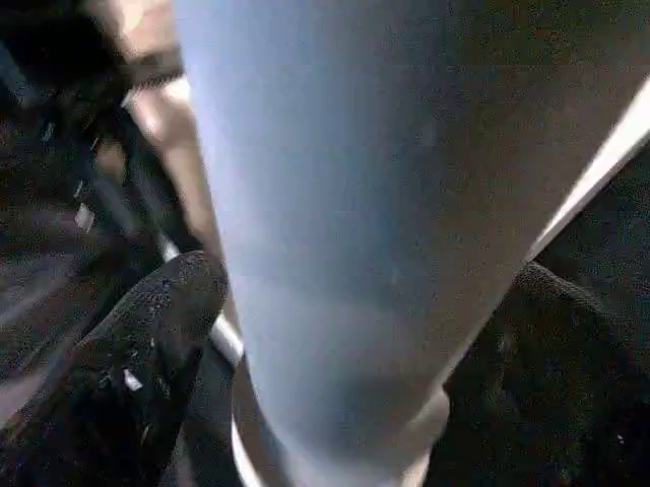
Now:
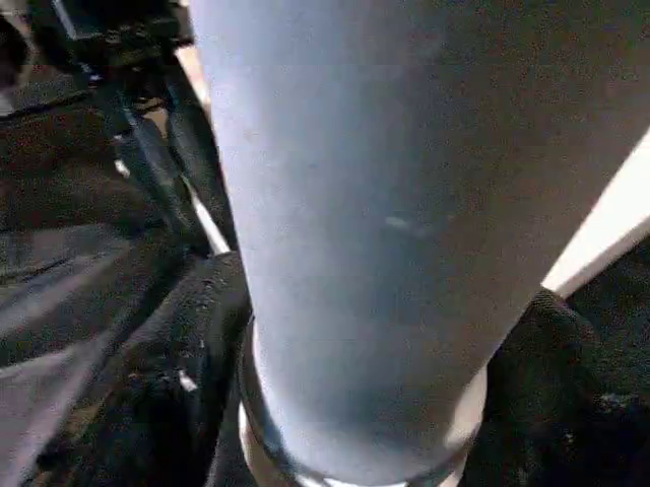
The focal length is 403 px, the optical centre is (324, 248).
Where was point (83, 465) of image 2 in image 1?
on the gripper
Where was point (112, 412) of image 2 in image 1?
on the gripper
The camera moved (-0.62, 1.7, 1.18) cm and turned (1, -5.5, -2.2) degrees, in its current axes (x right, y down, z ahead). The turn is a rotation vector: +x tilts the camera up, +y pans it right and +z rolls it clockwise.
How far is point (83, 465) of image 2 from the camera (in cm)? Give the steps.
Match in image 1: it moves with the camera, so can't triangulate
Depth ~ 5.7 cm
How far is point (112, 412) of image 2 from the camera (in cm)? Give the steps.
Match in image 1: it moves with the camera, so can't triangulate
Depth ~ 6.4 cm
